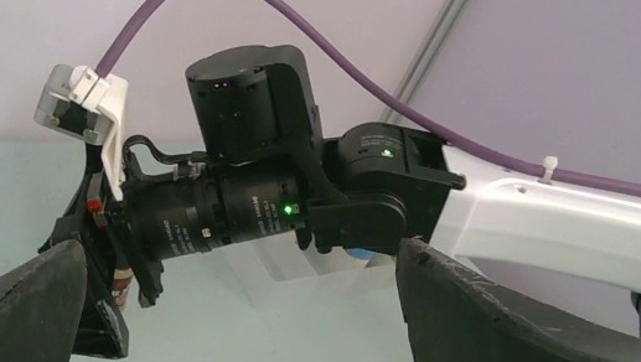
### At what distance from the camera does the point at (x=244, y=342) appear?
612 mm

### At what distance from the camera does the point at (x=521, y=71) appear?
972 mm

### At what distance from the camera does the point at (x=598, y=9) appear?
884 mm

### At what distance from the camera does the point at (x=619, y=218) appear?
321 mm

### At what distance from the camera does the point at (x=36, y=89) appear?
690 mm

